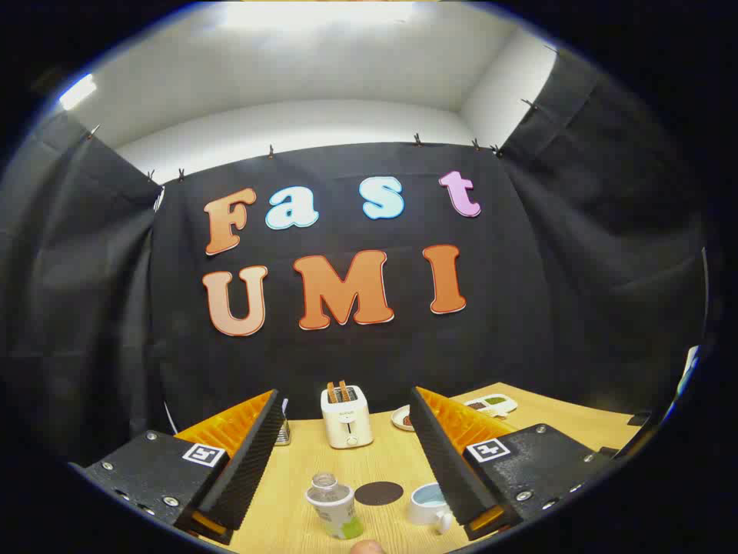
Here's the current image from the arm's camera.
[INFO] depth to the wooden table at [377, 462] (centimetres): 40
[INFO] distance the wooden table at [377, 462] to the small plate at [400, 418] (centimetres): 22
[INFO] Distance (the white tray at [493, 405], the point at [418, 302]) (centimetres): 49
